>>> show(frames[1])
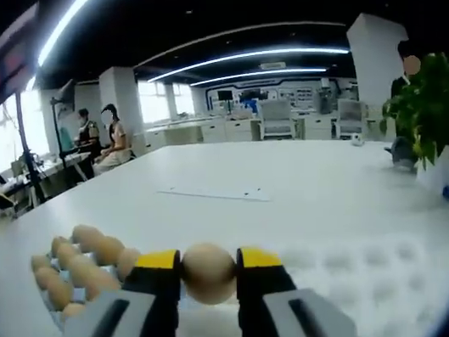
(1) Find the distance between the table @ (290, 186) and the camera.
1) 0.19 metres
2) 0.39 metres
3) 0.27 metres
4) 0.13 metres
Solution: 2
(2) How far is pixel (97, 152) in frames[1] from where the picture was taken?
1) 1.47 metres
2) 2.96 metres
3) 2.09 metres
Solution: 3
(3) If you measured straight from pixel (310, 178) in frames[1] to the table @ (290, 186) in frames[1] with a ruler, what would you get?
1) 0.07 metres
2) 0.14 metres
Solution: 1
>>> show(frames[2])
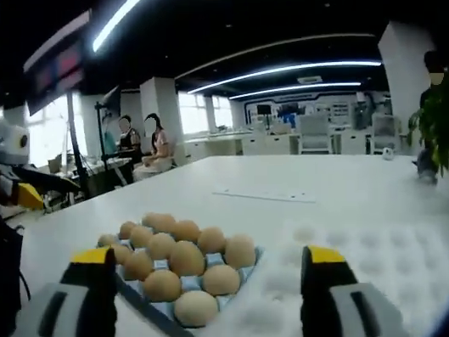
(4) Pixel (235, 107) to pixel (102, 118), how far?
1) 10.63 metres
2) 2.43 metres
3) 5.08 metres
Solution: 3
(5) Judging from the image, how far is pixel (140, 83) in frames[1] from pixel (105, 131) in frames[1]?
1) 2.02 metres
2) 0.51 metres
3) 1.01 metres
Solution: 1
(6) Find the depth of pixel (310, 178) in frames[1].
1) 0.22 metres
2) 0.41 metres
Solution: 2
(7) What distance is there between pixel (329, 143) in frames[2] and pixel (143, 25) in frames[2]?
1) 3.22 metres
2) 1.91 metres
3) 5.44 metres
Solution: 1
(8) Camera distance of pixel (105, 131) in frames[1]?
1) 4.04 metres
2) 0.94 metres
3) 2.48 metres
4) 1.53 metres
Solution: 1
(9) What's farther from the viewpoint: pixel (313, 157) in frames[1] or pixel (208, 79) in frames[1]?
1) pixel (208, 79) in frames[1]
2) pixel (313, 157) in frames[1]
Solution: 1
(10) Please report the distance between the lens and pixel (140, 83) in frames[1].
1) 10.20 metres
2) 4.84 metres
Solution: 2
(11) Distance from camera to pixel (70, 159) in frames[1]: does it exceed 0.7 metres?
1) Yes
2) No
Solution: 1
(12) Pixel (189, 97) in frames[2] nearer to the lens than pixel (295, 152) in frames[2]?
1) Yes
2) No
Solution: 2
